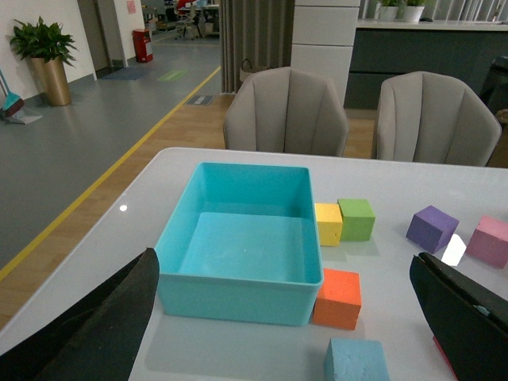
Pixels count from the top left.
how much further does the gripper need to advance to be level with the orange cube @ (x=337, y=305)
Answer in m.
0.22 meters.
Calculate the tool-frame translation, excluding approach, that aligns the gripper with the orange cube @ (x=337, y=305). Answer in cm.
Shift 11 centimeters right and 28 centimeters down.
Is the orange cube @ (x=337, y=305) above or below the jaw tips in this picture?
In the picture, the orange cube @ (x=337, y=305) is below the jaw tips.
